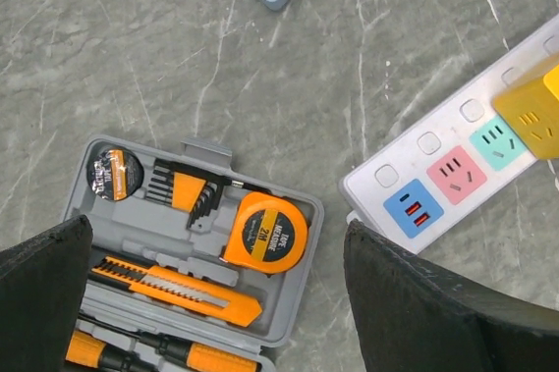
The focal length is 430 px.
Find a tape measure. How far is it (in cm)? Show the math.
Position in the image: (268, 236)
Edges: (257, 270), (281, 199)
Apparent span = √((281 − 257)² + (270 − 199)²) = 75 px
Physical span ≈ 5.8 cm
Depth = focal length × physical span ÷ apparent span = 430 × 5.8 ÷ 75 = 33.3 cm
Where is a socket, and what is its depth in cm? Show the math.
Position in the image: (457, 175)
Edges: (442, 157), (471, 193)
Apparent span = √((471 − 442)² + (193 − 157)²) = 46 px
Physical span ≈ 3.4 cm
Depth = focal length × physical span ÷ apparent span = 430 × 3.4 ÷ 46 = 31.8 cm
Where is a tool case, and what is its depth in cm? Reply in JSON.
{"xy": [141, 231], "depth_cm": 35.2}
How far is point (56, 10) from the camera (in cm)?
39.1
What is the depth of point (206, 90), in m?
0.373
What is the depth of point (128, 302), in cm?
33.4
